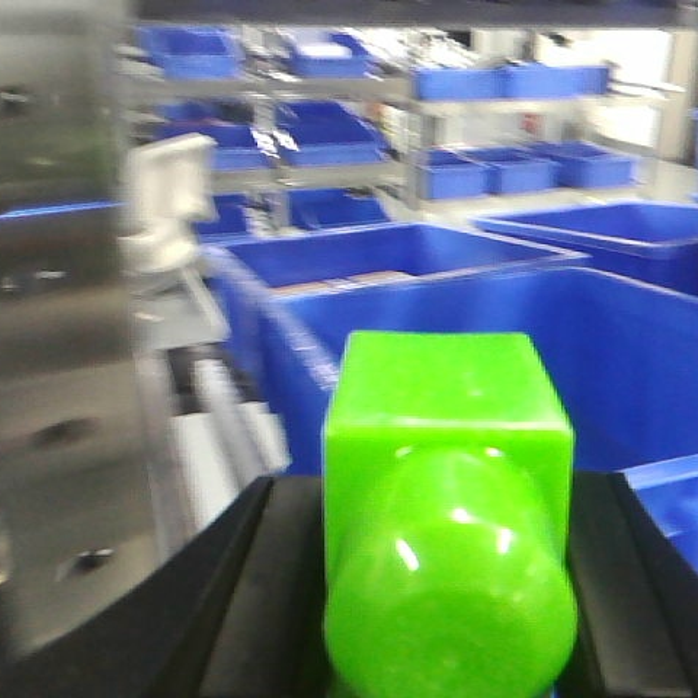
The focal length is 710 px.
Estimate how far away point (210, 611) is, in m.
0.08
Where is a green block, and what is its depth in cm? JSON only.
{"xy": [448, 435], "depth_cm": 8.6}
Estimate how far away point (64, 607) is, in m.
0.23
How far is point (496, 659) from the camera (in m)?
0.08
